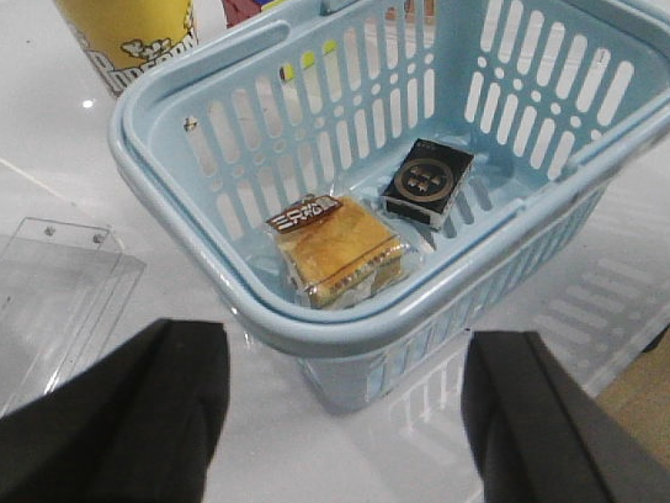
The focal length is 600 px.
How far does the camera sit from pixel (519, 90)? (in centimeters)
about 47.4 cm
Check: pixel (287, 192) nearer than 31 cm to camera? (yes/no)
no
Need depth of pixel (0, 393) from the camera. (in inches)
about 18.3 in
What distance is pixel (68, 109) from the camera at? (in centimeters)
about 63.9 cm
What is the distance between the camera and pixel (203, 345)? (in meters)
about 0.106 m
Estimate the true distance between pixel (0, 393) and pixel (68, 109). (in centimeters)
about 31.0 cm
